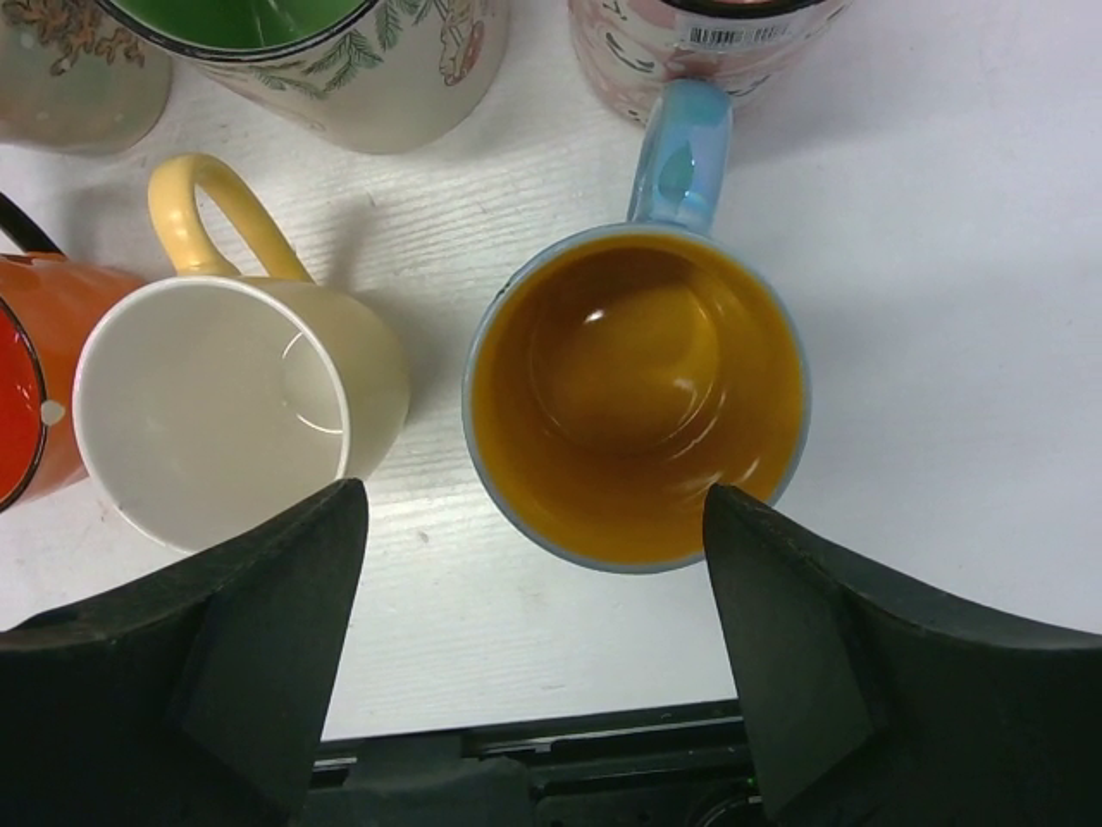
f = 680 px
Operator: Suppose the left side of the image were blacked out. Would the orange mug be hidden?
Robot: Yes.
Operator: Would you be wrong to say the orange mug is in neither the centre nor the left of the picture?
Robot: Yes.
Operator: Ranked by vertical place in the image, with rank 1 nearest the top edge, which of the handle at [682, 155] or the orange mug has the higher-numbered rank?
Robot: The orange mug.
